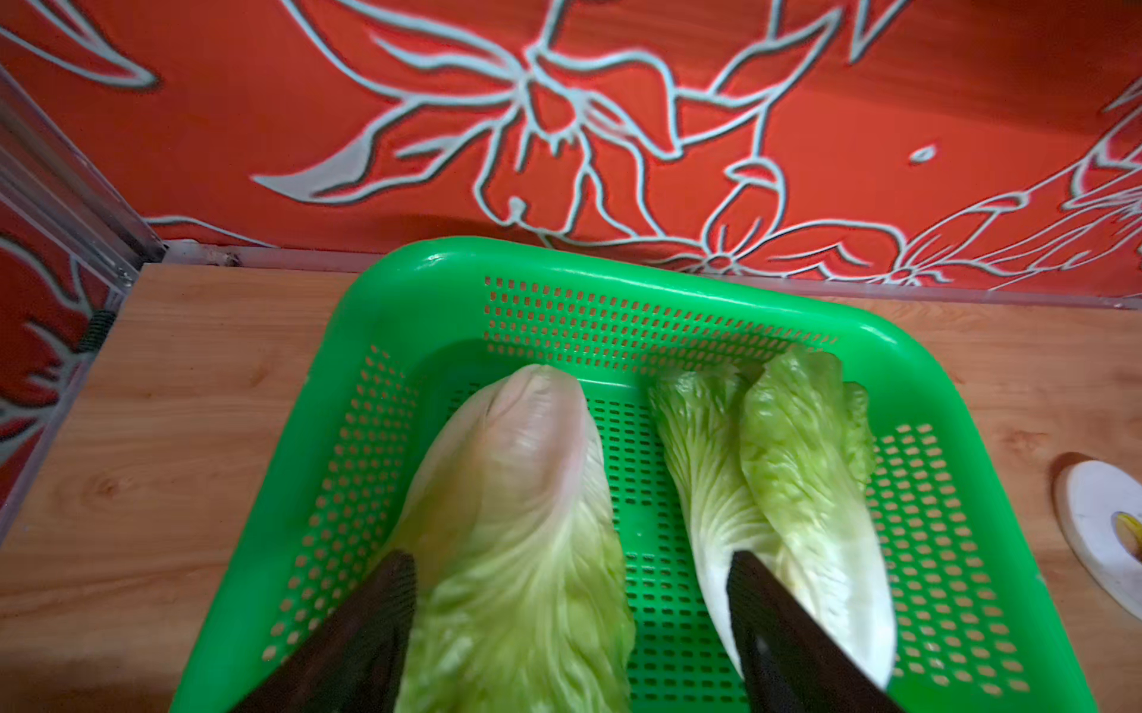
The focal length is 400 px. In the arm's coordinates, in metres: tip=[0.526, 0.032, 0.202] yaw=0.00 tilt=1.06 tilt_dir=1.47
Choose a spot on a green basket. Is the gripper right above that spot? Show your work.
Green basket: pixel (466, 308)
Spot straight below the gripper: (523, 604)
Offset right in the image ≈ -0.052 m
Offset up in the image ≈ 0.146 m
Image right, in the arm's axes = (cos(yaw), sin(yaw)) = (cos(0.00), sin(0.00)) = (1.000, 0.000)
Image up, in the arm's axes = (-sin(yaw), cos(yaw)) = (0.000, 1.000)
Move = offset right × image right + offset up × image up = -0.052 × (1.000, 0.000) + 0.146 × (0.000, 1.000) = (-0.052, 0.146) m
Target = tip + move = (0.526, 0.032) + (-0.052, 0.146) = (0.474, 0.178) m
Distance to move = √((-0.052)² + 0.146²) = 0.155 m
Lined up (within 0.02 m)? 0.155 ≥ 0.02, so no
